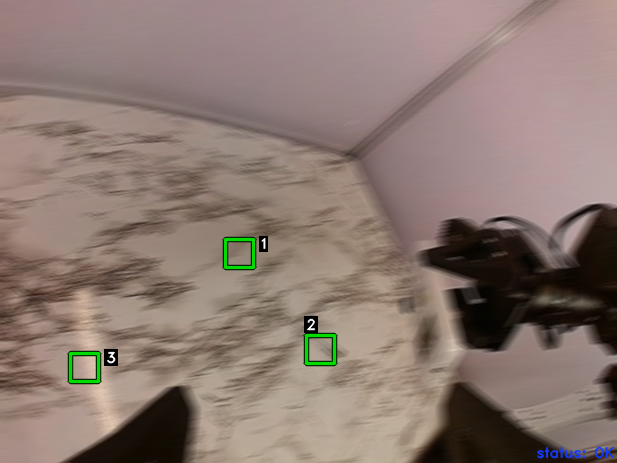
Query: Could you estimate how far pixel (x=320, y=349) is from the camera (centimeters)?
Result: I'd estimate 47.6 centimeters.
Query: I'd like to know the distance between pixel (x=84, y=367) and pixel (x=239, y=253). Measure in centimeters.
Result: Just about 26.9 centimeters.
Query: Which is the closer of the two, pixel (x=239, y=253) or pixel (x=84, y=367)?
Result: Pixel (x=84, y=367) is in front.
